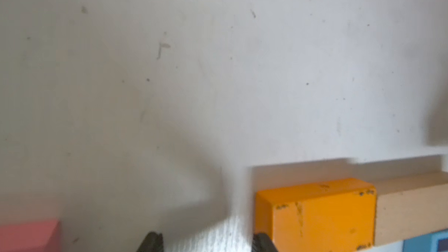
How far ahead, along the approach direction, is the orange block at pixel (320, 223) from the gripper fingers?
About 12 millimeters, forward only.
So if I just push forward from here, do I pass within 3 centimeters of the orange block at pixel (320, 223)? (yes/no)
no
